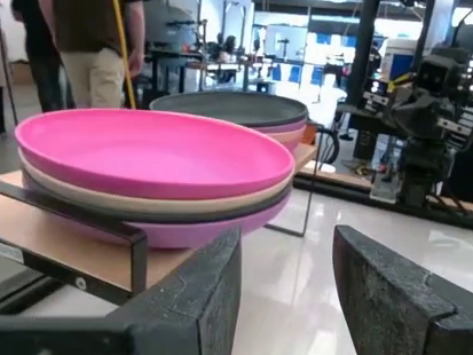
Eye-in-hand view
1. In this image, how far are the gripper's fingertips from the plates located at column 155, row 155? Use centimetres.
26.5 cm
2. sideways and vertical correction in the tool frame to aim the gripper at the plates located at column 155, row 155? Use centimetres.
left by 10.5 cm, then down by 4.0 cm
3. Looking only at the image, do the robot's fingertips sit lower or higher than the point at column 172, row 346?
higher
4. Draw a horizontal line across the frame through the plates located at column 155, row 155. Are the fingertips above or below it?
below
